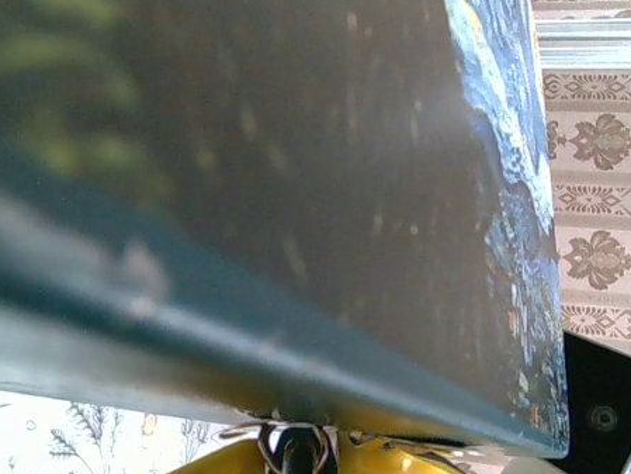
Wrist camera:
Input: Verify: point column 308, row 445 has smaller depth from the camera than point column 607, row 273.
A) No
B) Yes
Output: B)
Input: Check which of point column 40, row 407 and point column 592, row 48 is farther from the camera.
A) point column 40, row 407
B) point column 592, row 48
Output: B)
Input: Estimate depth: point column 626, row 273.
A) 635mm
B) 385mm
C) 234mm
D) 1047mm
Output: A)
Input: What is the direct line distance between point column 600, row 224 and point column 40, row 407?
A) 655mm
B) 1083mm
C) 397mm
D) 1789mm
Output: A)
